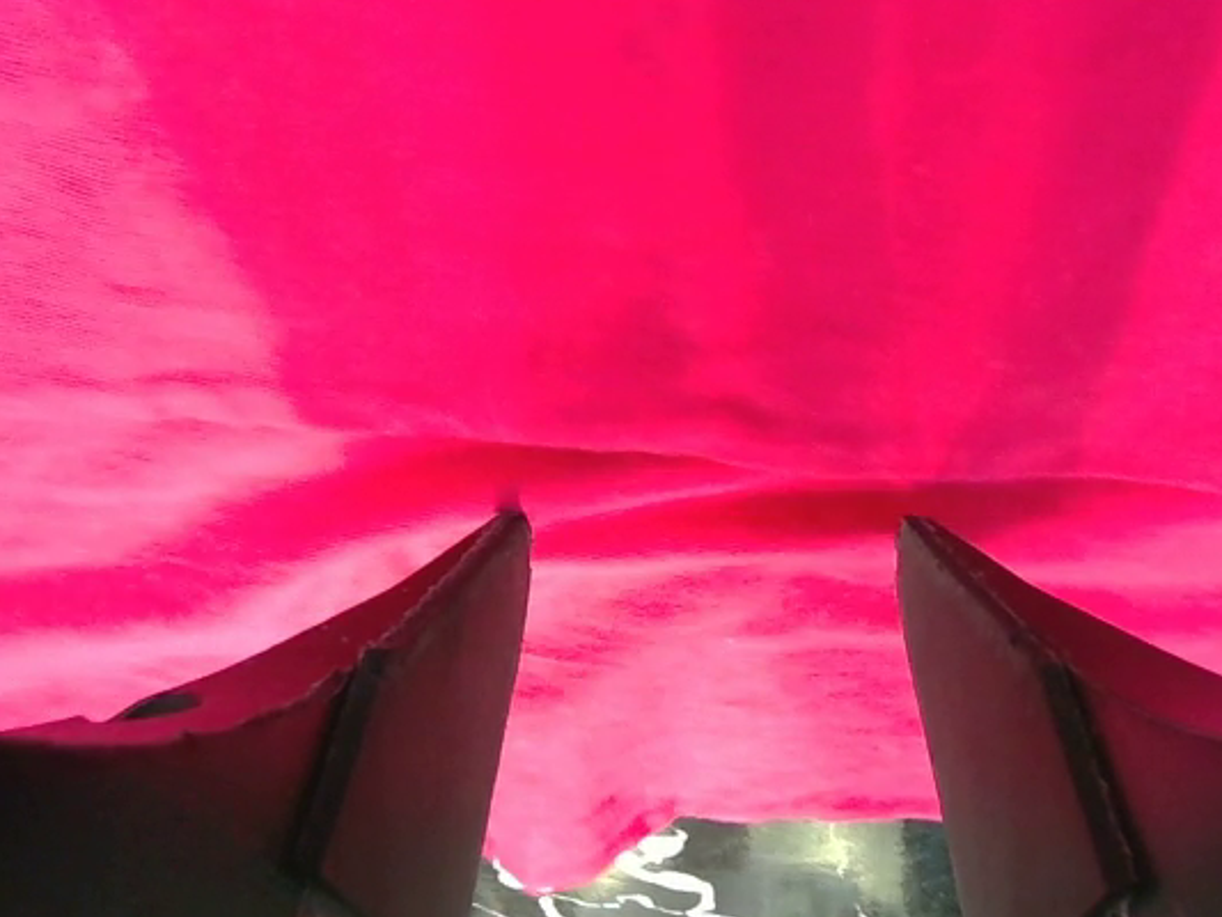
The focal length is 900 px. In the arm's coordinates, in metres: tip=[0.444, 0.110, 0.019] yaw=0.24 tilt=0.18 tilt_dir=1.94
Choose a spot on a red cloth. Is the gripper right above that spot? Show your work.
Red cloth: pixel (739, 209)
Spot straight below the gripper: (709, 516)
Gap right in the image ≈ 0.005 m
Gap up in the image ≈ 0.058 m
Image right, in the arm's axes = (cos(yaw), sin(yaw)) = (cos(0.24), sin(0.24)) = (0.971, 0.238)
Image up, in the arm's axes = (-sin(yaw), cos(yaw)) = (-0.238, 0.971)
Move = gap right × image right + gap up × image up = 0.005 × (0.971, 0.238) + 0.058 × (-0.238, 0.971) = (-0.009, 0.058) m
New position = tip + move = (0.444, 0.110) + (-0.009, 0.058) = (0.435, 0.168) m
Length of the move = √((-0.009)² + 0.058²) = 0.059 m
Lined up (within 0.02 m)? 0.059 ≥ 0.02, so no
